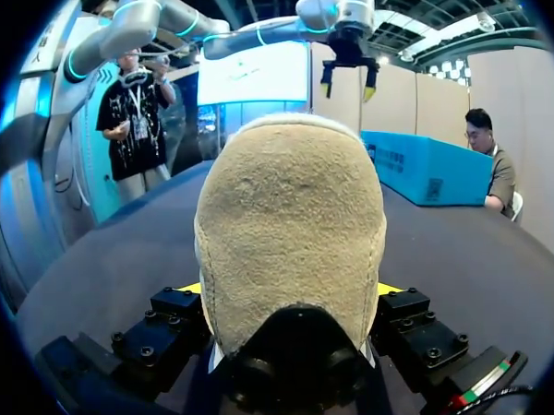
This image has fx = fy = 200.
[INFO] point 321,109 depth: 1.75 m
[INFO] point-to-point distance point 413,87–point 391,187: 2.39 m
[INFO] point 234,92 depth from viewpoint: 1.56 m
